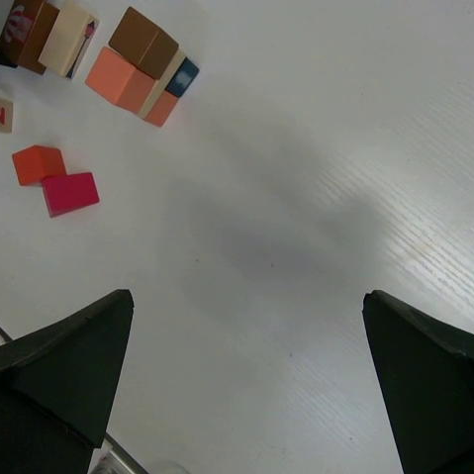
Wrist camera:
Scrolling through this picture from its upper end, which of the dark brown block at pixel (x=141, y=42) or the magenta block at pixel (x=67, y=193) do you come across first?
The dark brown block
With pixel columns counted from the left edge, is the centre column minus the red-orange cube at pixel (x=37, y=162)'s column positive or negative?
Positive
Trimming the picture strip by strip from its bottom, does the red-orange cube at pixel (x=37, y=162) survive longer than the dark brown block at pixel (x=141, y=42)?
No
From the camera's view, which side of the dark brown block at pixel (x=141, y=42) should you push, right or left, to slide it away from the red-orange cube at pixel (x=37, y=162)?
Left
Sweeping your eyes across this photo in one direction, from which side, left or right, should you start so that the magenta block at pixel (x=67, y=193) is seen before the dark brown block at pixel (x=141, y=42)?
Left
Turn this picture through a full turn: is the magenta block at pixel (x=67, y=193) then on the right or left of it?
Left
